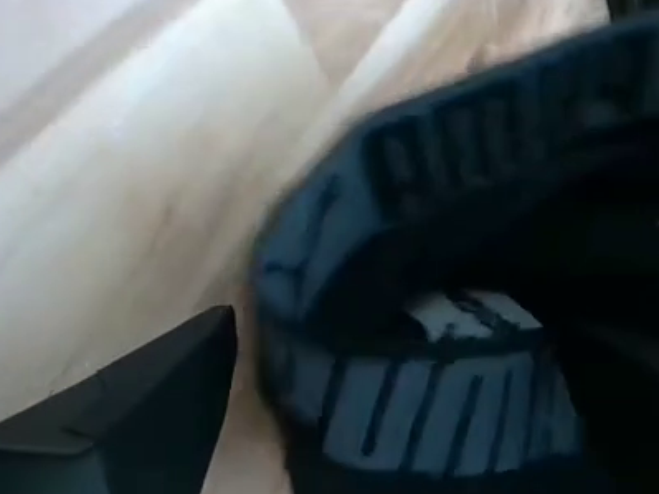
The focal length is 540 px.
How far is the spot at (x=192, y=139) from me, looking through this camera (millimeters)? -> Roughly 127 mm.
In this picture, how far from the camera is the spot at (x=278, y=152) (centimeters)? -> Roughly 15 cm.
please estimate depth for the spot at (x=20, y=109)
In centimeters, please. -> Roughly 10 cm.
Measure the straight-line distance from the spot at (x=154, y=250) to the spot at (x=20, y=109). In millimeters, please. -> Roughly 38 mm.
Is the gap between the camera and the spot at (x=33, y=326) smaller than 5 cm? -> No.
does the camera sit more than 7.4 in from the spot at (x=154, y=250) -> No.
